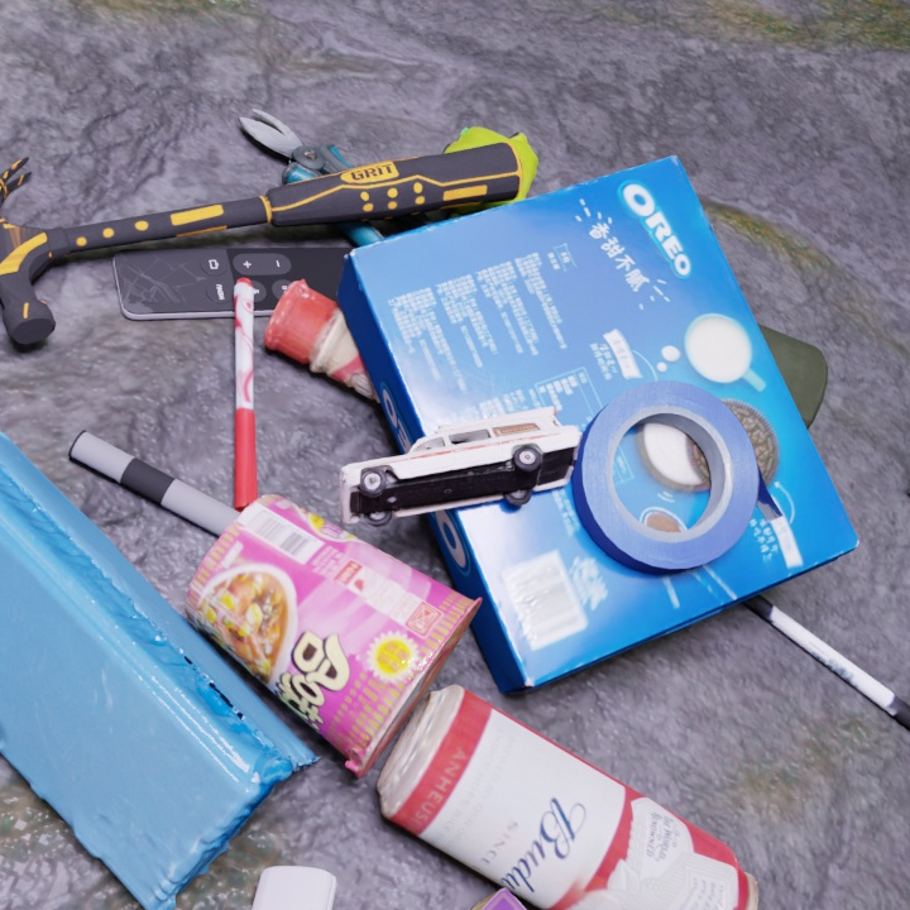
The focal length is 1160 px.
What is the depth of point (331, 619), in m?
0.48
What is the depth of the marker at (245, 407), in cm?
61.7
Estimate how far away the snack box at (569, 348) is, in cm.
60.8
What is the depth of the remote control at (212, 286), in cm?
66.5
